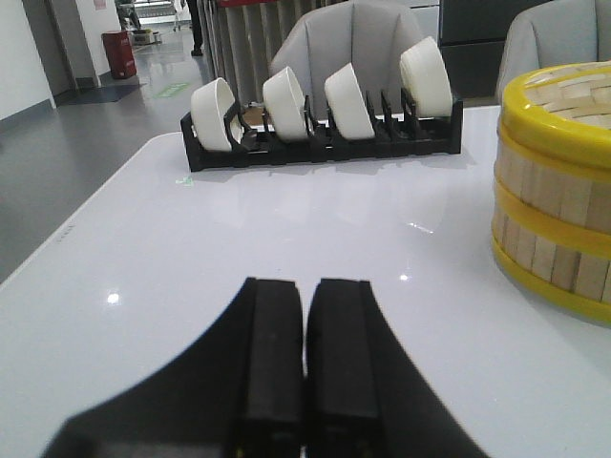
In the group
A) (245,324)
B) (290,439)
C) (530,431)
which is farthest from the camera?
(530,431)

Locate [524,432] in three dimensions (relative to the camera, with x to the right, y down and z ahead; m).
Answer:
(0.127, 0.131, 0.276)

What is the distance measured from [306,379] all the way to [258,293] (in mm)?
27

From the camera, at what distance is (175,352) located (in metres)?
0.362

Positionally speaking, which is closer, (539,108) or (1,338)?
(539,108)

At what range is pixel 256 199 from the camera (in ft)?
1.975

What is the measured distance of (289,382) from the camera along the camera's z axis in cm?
8.0

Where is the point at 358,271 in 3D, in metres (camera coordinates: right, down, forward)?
(0.049, 0.059, 0.437)

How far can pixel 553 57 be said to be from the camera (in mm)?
993

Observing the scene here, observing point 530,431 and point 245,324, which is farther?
point 530,431

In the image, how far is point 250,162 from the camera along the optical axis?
0.703 meters

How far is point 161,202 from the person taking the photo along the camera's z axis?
61.9 cm

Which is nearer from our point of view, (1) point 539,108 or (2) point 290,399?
(2) point 290,399

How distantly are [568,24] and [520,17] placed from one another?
0.097 m

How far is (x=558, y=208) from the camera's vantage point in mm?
338

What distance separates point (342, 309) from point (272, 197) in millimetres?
510

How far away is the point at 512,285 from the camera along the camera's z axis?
39.8 centimetres

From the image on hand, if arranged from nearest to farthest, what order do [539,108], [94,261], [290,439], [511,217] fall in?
1. [290,439]
2. [539,108]
3. [511,217]
4. [94,261]

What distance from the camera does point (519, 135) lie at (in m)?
0.356

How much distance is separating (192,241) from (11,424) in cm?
24.0

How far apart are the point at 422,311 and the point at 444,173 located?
0.962 ft

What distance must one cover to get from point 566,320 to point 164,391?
36.4cm

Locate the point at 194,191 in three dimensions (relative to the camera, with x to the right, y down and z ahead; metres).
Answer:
(-0.154, -0.023, 0.645)
